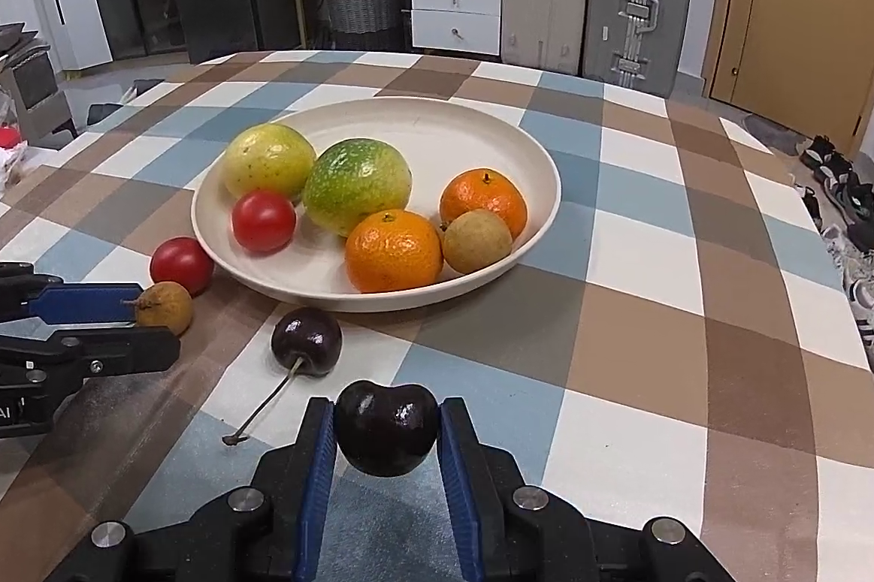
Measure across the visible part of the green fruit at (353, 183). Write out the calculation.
Actual size ≈ 5.8 cm
Edges: (305, 207), (403, 159)
Apparent size = √((403 − 305)² + (207 − 159)²) = 109 px
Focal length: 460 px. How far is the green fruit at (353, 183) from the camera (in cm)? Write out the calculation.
Depth = focal length × actual size ÷ apparent size = 460 × 5.8 ÷ 109 = 24.5 cm
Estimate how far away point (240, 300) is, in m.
0.244
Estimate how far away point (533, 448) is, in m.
0.175
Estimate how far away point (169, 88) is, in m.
0.532
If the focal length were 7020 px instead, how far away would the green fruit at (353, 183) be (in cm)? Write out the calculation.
Depth = focal length × actual size ÷ apparent size = 7020 × 5.8 ÷ 109 = 373.5 cm
